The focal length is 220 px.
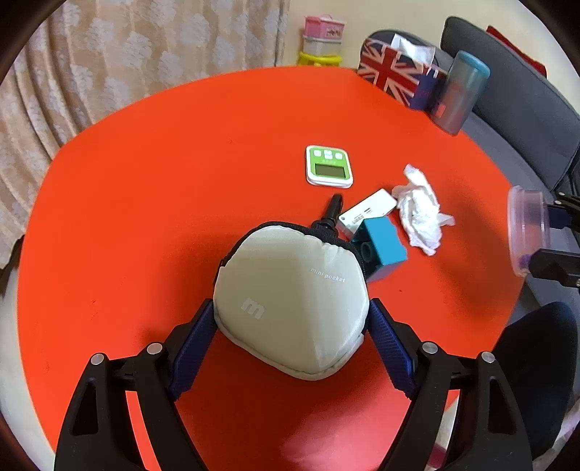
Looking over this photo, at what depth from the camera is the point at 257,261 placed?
119 millimetres

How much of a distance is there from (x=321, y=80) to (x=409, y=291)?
1.210ft

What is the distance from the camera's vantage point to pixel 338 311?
106 millimetres

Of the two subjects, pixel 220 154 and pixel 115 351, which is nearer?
pixel 115 351

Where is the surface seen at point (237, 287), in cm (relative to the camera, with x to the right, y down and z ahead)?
(-2.9, 2.2, 11.1)

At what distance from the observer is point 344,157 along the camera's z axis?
0.192m

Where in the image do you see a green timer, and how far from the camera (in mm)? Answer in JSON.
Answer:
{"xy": [328, 166], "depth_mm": 184}

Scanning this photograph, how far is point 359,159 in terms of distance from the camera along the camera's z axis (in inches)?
8.07

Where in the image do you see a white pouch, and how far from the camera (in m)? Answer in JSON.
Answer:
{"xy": [290, 301], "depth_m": 0.109}

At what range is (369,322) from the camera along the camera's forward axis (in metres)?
0.110

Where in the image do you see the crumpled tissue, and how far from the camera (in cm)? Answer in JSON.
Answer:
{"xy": [420, 210], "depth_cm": 15.1}

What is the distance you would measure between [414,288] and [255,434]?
5.65 inches

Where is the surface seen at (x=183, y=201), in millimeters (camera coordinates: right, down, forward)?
(-87, -35, 160)

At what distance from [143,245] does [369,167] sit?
21.1 cm

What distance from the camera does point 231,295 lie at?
10.9 cm

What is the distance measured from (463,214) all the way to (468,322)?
0.393 feet

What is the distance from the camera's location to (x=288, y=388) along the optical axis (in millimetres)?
107

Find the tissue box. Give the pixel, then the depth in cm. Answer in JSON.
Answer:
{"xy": [394, 71], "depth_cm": 27.9}

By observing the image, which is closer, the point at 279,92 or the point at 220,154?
the point at 220,154

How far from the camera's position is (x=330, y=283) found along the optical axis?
11.4cm

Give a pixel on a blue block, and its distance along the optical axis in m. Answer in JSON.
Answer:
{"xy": [384, 250], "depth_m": 0.120}

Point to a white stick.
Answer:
(366, 212)

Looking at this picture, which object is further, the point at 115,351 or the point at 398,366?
the point at 115,351
